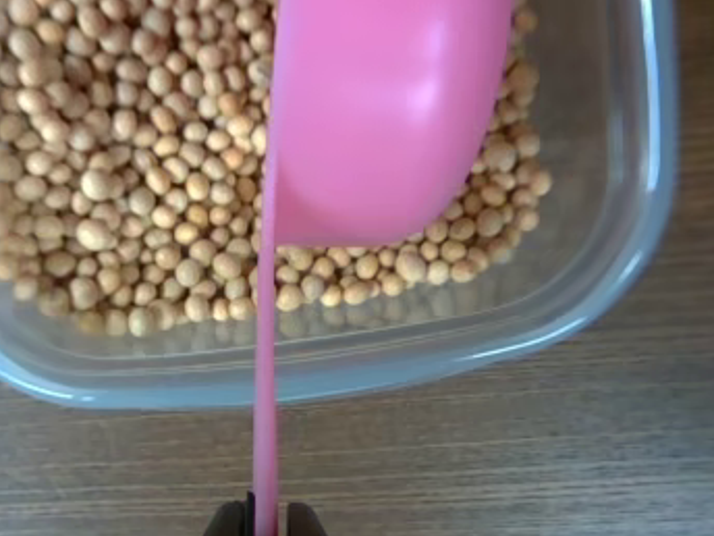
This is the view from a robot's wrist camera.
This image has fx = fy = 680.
Looking at this photo, what's the depth of point 557,55, in cm? Reply in plain English.
Answer: The range from the camera to point 557,55 is 16.9 centimetres.
what depth is point 318,279 at
In cm, please. Reply in plain English.
Answer: Measured from the camera, point 318,279 is 17.5 centimetres away.
How far is point 629,451 from me, looking through this camera, in cm? Reply in plain English.
Answer: In this image, the depth of point 629,451 is roughly 23.3 centimetres.
point 115,522 vs point 96,113, which is further away
Reply in plain English.
Answer: Comparing how far point 115,522 and point 96,113 are from the camera, the farther is point 115,522.
Estimate how far point 629,451 lies from point 96,113 in the physical scene. In cm, please. Reply in plain English.
Answer: From point 96,113 to point 629,451 it is 19.6 centimetres.
depth check: point 162,485 beyond point 561,144?
Answer: Yes
Between point 318,279 and point 162,485, how far is it, in cm? Reply in plain English.
Answer: The distance from point 162,485 to point 318,279 is 9.7 centimetres.
